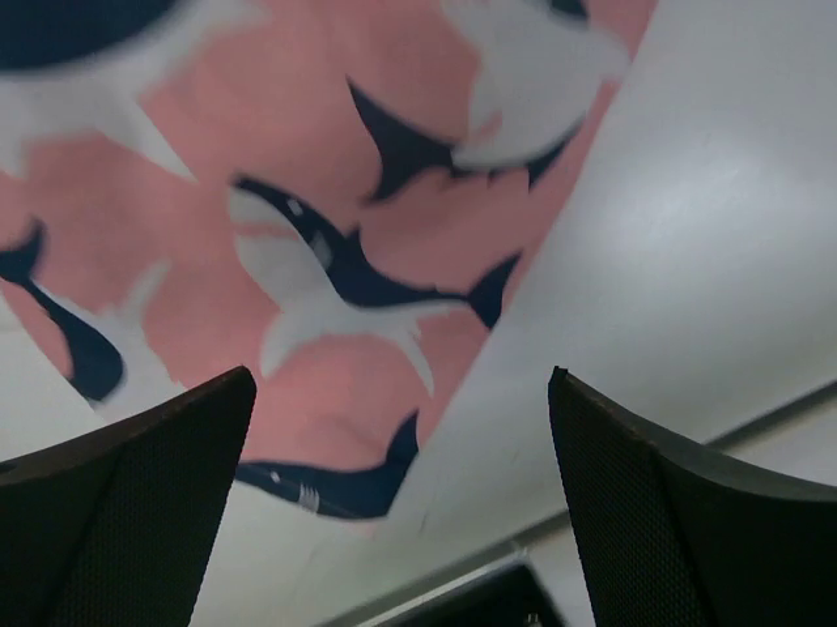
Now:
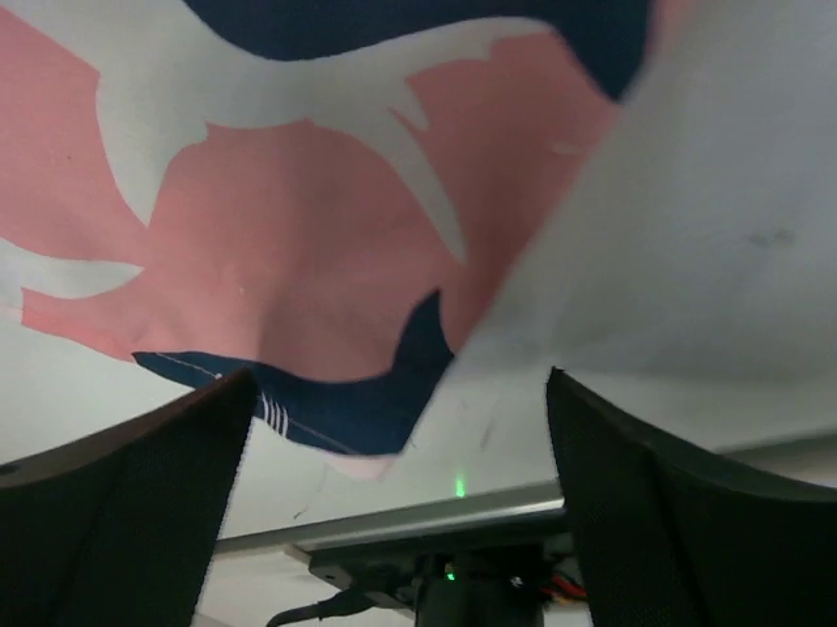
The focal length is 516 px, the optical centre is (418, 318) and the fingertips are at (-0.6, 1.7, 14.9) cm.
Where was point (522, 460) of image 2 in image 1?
[442, 543]
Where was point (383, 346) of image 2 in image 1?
[380, 447]
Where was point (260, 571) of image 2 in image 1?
out of view
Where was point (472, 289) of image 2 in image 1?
[434, 409]
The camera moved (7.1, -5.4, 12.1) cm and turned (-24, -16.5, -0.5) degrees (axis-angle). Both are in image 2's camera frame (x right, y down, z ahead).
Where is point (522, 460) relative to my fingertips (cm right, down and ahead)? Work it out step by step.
Same point in image 1: (442, 543)
Lens distortion: small
Without the rotation = (442, 543) rotated by (24, 16.5, 0.5) degrees = (589, 319)
Shift in y = 319 - 460 = -141 px
Pixels from centre = 319 - 318 = 1 px
Depth = (focal length * move down - pixels from centre * move ahead) / shift = (516 * (-5.4) - 1 * 12.1) / (-141) = (-2786.4 - 12.1) / (-141) = -2798.5 / (-141) = 19.8 cm
Right of the camera = (x - centre x) * depth / focal length = (522 - 418) * 19.8 / 516 = 4.0 cm
Down from the camera = (y - centre y) * depth / focal length = (460 - 318) * 19.8 / 516 = 5.4 cm
From the fingertips = (right, down, depth) - fingertips = (4.0, 5.4, 19.8) - (-0.6, 1.7, 14.9) = (4.6, 3.7, 4.9) cm
Between the fingers? no
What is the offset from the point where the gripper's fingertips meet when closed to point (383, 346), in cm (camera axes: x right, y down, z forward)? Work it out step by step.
Same point in image 1: (380, 447)
Lens distortion: small
Without the rotation = (380, 447) rotated by (24, 16.5, 0.5) degrees = (532, 227)
Shift in x = 532 - 383 = 149 px
Pixels from centre = 532 - 418 = 114 px
Depth = (focal length * move right - pixels from centre * move ahead) / shift = (516 * 7.1 - 114 * 12.1) / 149 = (3663.6 - 1379.4) / 149 = 2284.2 / 149 = 15.3 cm
Right of the camera = (x - centre x) * depth / focal length = (383 - 418) * 15.3 / 516 = -1.0 cm
Down from the camera = (y - centre y) * depth / focal length = (346 - 318) * 15.3 / 516 = 0.8 cm
From the fingertips = (right, down, depth) - fingertips = (-1.0, 0.8, 15.3) - (-0.6, 1.7, 14.9) = (-0.4, -0.9, 0.4) cm
Between the fingers? maybe
